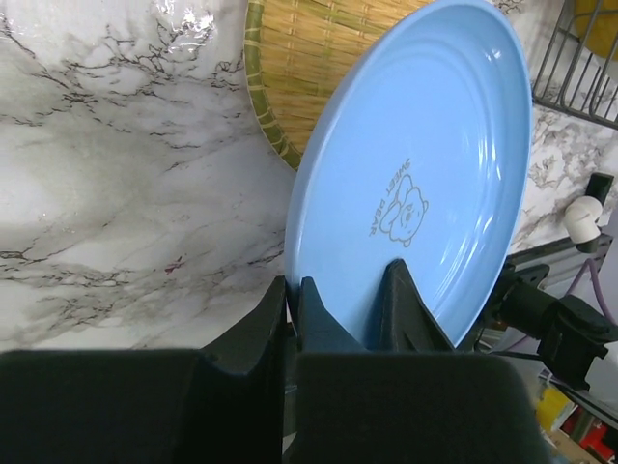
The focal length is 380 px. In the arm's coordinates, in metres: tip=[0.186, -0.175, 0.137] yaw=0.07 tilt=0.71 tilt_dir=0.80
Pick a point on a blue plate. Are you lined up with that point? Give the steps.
Blue plate: at (412, 171)
Spot straight below the gripper: (197, 199)
Offset right in the picture ≈ 0.087 m
Offset up in the picture ≈ 0.027 m
Picture right, in the arm's axes = (cos(yaw), sin(yaw)) = (cos(0.07), sin(0.07)) = (0.998, 0.070)
Picture up, in the arm's axes = (-sin(yaw), cos(yaw)) = (-0.070, 0.998)
Move = offset right × picture right + offset up × picture up = 0.087 × (0.998, 0.070) + 0.027 × (-0.070, 0.998) = (0.085, 0.033) m
Target = tip + move = (0.186, -0.175) + (0.085, 0.033) = (0.271, -0.142) m
Distance to move = √(0.085² + 0.033²) = 0.091 m
Lined up (within 0.02 m)? 0.091 ≥ 0.02, so no
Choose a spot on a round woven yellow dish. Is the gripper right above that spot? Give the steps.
Round woven yellow dish: at (303, 43)
Spot straight below the gripper: (197, 199)
Offset right in the picture ≈ 0.073 m
Offset up in the picture ≈ 0.091 m
Picture right, in the arm's axes = (cos(yaw), sin(yaw)) = (cos(0.07), sin(0.07)) = (0.998, 0.070)
Picture up, in the arm's axes = (-sin(yaw), cos(yaw)) = (-0.070, 0.998)
Move = offset right × picture right + offset up × picture up = 0.073 × (0.998, 0.070) + 0.091 × (-0.070, 0.998) = (0.066, 0.096) m
Target = tip + move = (0.186, -0.175) + (0.066, 0.096) = (0.252, -0.079) m
Distance to move = √(0.066² + 0.096²) = 0.116 m
Lined up (within 0.02 m)? 0.116 ≥ 0.02, so no
